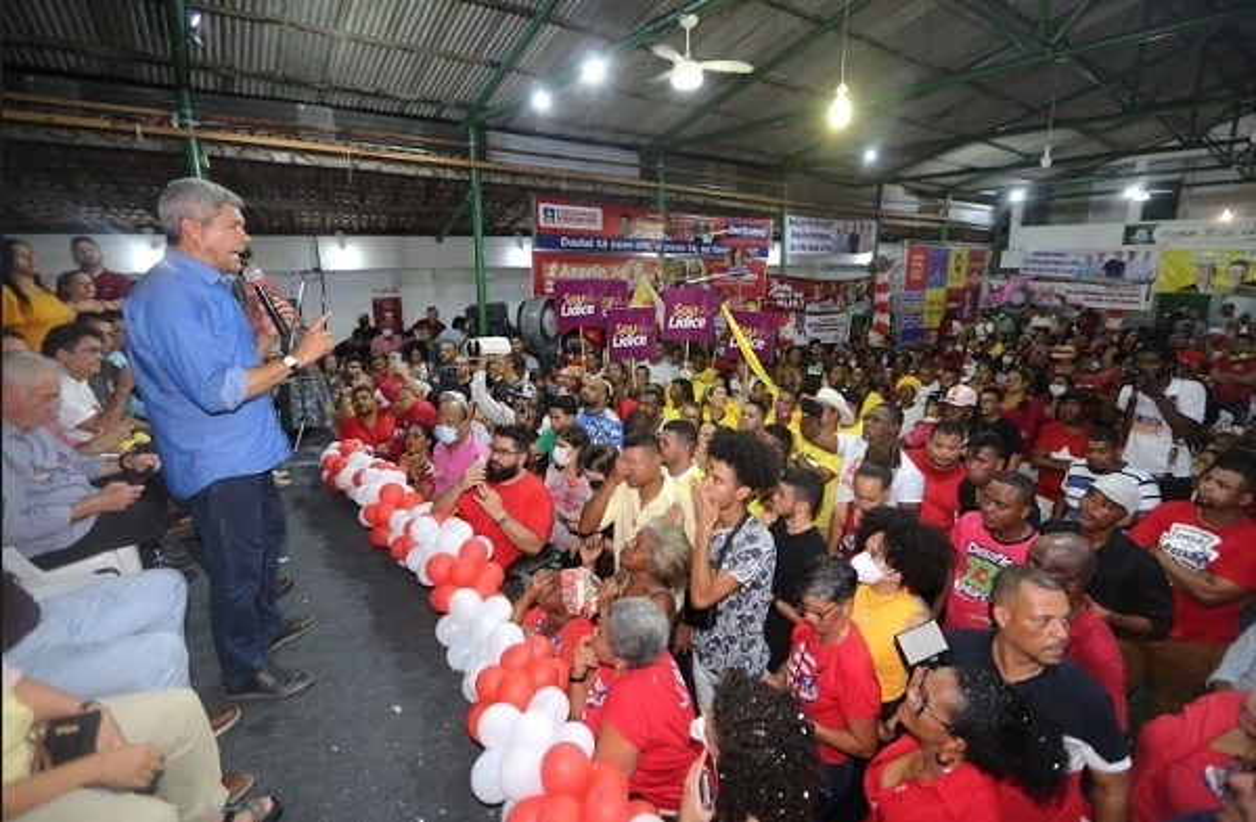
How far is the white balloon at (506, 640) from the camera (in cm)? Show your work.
Edges: (487, 653), (520, 627)
Actual span ≈ 19.8 cm
Span in pixels = sqrt((520 - 487)^2 + (653 - 627)^2) = 42 px
Focal length ≈ 620 px
Distance from the camera = focal length * actual span / span in pixels = 620 * 19.8 / 42 = 292.3 cm
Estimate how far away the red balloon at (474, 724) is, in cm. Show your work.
Edges: (480, 701), (470, 740)
Actual span ≈ 17.1 cm
Span in pixels = sqrt((480 - 470)^2 + (740 - 701)^2) = 40 px
Distance from the camera = focal length * actual span / span in pixels = 620 * 17.1 / 40 = 265.1 cm
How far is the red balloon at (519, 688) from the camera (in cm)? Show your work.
Edges: (524, 670), (510, 704)
Actual span ≈ 15.1 cm
Span in pixels = sqrt((524 - 510)^2 + (704 - 670)^2) = 37 px
Distance from the camera = focal length * actual span / span in pixels = 620 * 15.1 / 37 = 253.0 cm
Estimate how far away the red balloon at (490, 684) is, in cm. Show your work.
Edges: (494, 664), (481, 702)
Actual span ≈ 17.1 cm
Span in pixels = sqrt((494 - 481)^2 + (702 - 664)^2) = 40 px
Distance from the camera = focal length * actual span / span in pixels = 620 * 17.1 / 40 = 265.1 cm
